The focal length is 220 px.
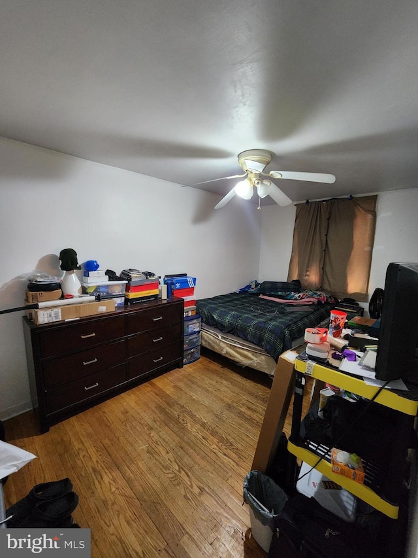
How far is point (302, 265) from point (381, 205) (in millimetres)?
1376

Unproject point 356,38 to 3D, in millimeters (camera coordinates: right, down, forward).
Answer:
(578, -940, 867)

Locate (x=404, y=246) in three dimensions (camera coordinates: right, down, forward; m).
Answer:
(2.72, -0.45, 3.08)

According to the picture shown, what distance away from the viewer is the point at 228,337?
106 inches

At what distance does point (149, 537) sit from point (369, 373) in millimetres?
1340

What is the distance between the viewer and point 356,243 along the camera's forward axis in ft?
11.1

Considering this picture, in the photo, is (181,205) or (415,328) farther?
(181,205)

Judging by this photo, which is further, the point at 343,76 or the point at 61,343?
the point at 61,343

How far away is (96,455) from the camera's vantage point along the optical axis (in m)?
1.54

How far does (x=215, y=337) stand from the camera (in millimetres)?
2844

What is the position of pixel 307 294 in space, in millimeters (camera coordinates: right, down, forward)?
(1564, 239, 3520)

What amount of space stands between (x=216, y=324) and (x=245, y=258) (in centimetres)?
180

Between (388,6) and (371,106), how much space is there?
62cm

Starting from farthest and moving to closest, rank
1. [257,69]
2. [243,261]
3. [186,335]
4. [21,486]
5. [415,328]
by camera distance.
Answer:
[243,261]
[186,335]
[21,486]
[257,69]
[415,328]

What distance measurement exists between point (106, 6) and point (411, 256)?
156 inches

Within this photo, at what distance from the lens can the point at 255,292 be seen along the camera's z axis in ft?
12.9

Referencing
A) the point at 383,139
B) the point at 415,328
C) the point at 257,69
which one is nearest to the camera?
the point at 415,328

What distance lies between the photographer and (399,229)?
122 inches

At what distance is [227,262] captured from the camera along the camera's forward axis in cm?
387

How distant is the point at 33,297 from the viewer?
1757 millimetres

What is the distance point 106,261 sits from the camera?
2416 millimetres

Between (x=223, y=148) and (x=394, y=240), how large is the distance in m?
2.87
